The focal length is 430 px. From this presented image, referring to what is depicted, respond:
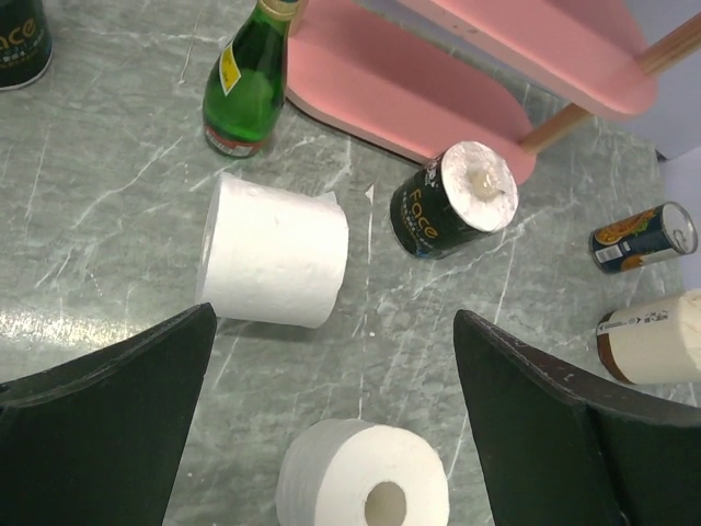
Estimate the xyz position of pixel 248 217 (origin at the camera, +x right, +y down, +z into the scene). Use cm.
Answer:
(-7.2, -3.5, 30.8)

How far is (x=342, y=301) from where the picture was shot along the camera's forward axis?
0.44 meters

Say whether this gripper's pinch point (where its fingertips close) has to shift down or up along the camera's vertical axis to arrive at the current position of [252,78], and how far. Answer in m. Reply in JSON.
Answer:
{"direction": "up", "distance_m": 0.166}

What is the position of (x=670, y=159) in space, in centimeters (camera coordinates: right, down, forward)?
(63.0, -20.8, 83.0)

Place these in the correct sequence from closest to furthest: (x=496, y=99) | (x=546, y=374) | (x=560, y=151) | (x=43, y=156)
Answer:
(x=546, y=374), (x=43, y=156), (x=496, y=99), (x=560, y=151)

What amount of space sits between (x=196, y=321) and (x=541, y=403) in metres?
0.10

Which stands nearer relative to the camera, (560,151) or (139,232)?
(139,232)

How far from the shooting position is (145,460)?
0.10 metres

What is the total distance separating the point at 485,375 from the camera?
0.373 feet

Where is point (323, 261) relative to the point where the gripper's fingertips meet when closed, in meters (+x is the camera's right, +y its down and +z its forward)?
(-0.013, -0.021, 0.177)

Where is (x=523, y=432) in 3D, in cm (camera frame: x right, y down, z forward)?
(3.7, 3.5, 9.0)

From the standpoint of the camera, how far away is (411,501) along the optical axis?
0.31m

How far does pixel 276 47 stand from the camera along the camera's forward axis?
0.32m

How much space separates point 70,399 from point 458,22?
0.38m

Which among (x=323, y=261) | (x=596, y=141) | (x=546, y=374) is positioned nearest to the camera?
(x=546, y=374)

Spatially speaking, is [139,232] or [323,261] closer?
[323,261]

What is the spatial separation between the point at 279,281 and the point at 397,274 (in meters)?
0.20

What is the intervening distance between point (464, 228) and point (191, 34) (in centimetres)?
35.6

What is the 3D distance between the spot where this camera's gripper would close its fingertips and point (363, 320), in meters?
0.30

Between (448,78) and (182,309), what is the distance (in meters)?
0.45

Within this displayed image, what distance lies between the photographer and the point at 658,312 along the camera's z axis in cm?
52.8

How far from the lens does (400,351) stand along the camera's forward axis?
45.7 cm

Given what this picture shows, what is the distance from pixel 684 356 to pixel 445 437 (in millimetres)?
304

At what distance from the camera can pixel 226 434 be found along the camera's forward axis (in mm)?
364

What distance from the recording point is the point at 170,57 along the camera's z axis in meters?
0.44

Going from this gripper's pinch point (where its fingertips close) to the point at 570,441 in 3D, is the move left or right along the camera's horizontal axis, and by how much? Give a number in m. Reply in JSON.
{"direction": "right", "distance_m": 0.043}
